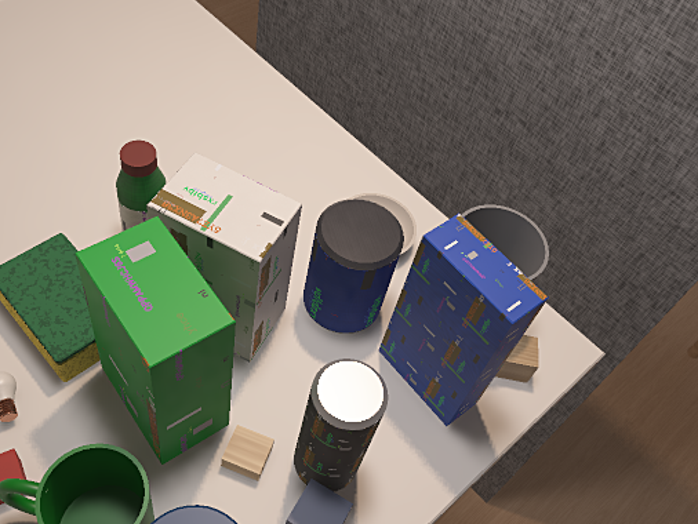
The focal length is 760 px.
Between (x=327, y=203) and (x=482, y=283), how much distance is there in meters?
0.28

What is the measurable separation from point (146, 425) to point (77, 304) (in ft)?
0.42

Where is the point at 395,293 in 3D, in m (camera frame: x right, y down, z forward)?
(0.044, 0.030, 0.732)

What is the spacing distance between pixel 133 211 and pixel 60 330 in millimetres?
118

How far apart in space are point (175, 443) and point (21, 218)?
0.944ft

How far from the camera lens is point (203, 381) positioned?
530 millimetres

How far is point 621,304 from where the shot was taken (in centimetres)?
100.7

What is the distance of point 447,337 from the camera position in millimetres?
590

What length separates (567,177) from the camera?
963 millimetres

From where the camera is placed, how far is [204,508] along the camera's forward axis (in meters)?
0.47

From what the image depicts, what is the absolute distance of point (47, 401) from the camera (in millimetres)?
614

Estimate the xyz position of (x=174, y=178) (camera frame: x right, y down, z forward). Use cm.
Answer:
(-13.3, -6.3, 57.2)

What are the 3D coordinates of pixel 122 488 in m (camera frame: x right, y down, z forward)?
(-0.176, 0.176, 0.580)

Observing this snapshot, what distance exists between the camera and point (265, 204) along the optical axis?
0.57 m

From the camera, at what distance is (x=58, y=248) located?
654mm

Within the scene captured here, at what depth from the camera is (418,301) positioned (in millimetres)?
598
